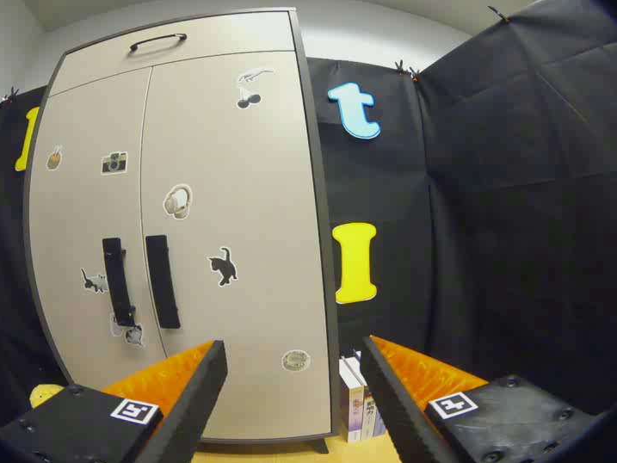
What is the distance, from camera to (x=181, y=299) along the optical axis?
0.355 metres

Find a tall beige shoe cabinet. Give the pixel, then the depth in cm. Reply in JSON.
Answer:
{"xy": [218, 187], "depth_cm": 36.4}

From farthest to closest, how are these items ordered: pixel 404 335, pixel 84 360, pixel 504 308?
1. pixel 404 335
2. pixel 504 308
3. pixel 84 360

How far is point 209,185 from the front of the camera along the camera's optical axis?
363mm

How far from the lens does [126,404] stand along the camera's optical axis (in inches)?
2.49

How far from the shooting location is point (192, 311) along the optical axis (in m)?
0.357

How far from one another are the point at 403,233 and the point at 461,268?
27.1 cm

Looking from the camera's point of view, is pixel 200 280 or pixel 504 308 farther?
pixel 504 308

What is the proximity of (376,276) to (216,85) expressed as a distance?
2.811 ft

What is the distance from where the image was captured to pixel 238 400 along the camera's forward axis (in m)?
0.365

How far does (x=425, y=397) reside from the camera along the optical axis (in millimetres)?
84

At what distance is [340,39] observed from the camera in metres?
1.015

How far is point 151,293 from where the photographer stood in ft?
1.139

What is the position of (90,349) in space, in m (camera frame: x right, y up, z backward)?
(-0.372, -0.244, -0.324)

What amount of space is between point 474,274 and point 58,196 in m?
1.133

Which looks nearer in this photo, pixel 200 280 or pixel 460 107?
pixel 200 280

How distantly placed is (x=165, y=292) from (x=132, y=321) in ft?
0.270

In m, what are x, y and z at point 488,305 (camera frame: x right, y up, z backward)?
(0.600, -0.285, -0.742)
